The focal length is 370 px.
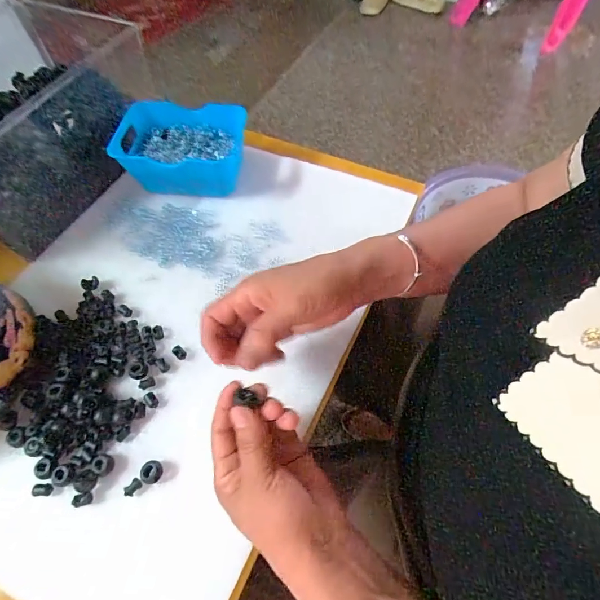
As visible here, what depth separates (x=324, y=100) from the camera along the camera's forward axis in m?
1.37

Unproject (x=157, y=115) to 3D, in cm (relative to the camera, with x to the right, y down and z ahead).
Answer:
(-18.1, -23.4, 47.5)

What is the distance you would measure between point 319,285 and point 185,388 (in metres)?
0.18

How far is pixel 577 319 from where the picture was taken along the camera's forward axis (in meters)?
0.17

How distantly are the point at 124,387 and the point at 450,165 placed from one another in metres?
1.24

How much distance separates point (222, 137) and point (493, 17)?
5.619 feet

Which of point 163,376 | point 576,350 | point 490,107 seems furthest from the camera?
point 490,107

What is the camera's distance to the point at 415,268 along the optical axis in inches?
12.25

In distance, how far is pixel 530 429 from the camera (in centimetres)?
17.2

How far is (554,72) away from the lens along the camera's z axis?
4.466ft

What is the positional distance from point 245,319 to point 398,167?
3.669ft

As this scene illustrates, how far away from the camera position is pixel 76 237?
17.69 inches

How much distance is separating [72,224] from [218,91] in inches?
43.36

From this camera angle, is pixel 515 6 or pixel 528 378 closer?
pixel 528 378

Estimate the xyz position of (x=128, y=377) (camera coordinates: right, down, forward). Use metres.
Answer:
(-0.165, 0.074, 0.359)

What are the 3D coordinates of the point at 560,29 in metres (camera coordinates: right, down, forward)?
(0.991, -1.028, 1.421)

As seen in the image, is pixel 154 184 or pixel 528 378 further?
pixel 154 184

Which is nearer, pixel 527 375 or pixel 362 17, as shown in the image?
pixel 527 375

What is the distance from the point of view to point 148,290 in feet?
1.36

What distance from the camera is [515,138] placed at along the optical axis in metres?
1.21

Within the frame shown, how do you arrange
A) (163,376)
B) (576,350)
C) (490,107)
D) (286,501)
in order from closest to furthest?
(576,350) < (286,501) < (163,376) < (490,107)

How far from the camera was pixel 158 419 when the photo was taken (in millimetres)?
345

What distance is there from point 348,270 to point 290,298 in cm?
5.0
